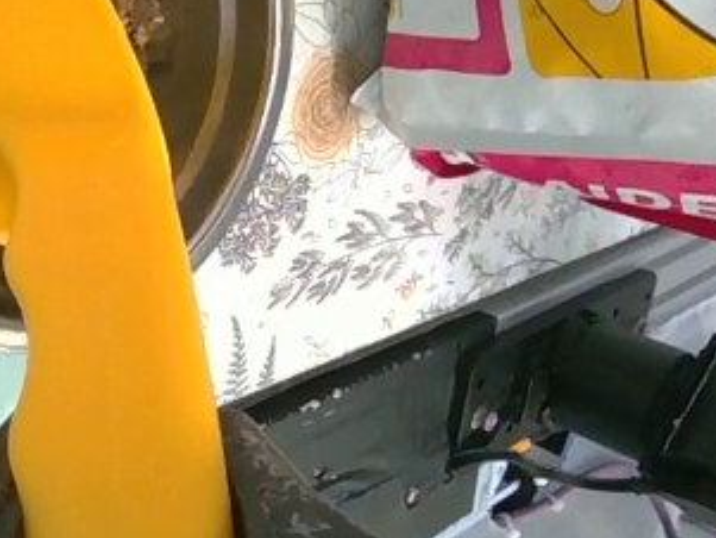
Prompt: How far does the camera sit from the spot at pixel (469, 244), in metres? Just the number.
Response: 0.491

Prompt: Is the spot at pixel (127, 313) farther from the camera than the spot at pixel (374, 382)? Return a boolean.
Response: false

Prompt: Measure the straight-line distance from the spot at pixel (507, 401) to the spot at pixel (77, 103). Measure in metres. Just the number.
Response: 0.443

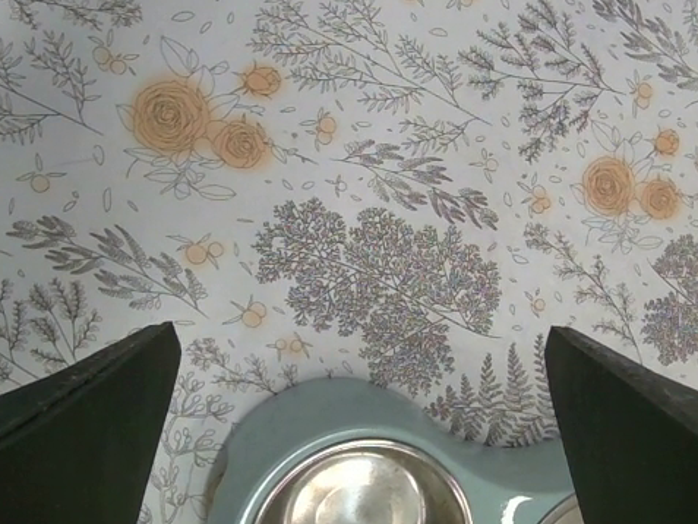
Prompt: How far does the camera sit from the spot at pixel (455, 176), in metres? Just the number.
Response: 0.388

Prompt: Is the spot at pixel (420, 267) farther from the camera than the spot at pixel (293, 453)? Return a boolean.
Response: true

Prompt: Measure the straight-line distance from the spot at pixel (455, 176) to the spot at pixel (414, 245). Measure in metres. Just the number.
Response: 0.050

